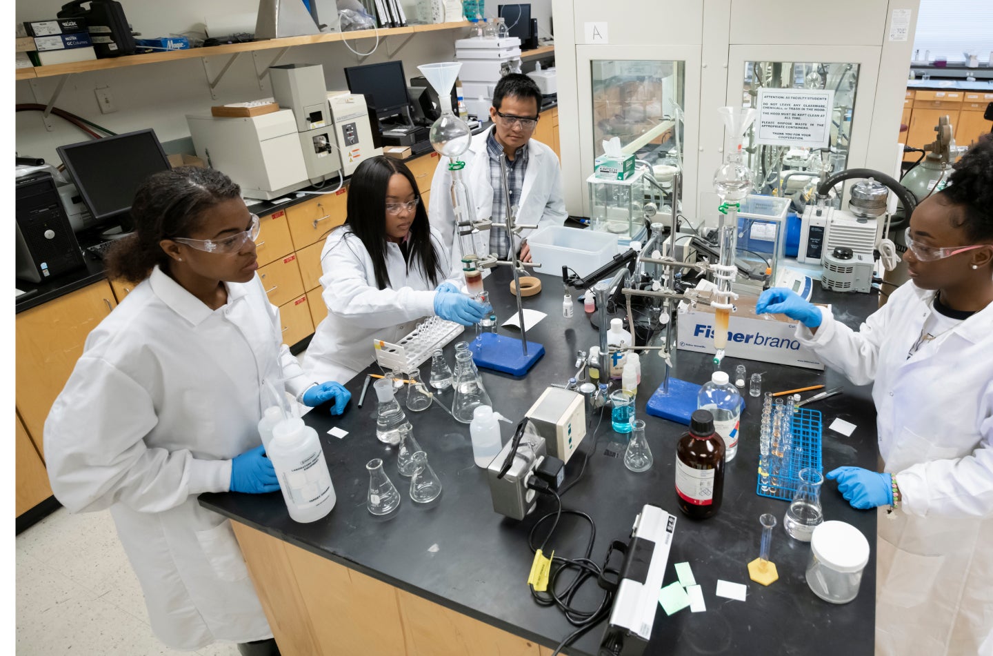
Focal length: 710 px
The computer tower at 43,231: how wide? Answer in a sentence.
The real-world width of the computer tower at 43,231 is close to 0.19m.

Sanity check: how long is the fisherbrand box at 746,335 really? Answer in a sentence.
End to end, the fisherbrand box at 746,335 spans about 0.37m.

Compute the norm of the vector from the plastic storage bin at 571,250 to the blue plastic tray at 798,456. Answer in a sentence.
Taking depth into account, the plastic storage bin at 571,250 and the blue plastic tray at 798,456 are 0.99m apart.

How wide should I open the fingers to get around the brown chemical bottle at 700,467? Answer in a sentence.
Side to side, the width of the brown chemical bottle at 700,467 is about 0.09m.

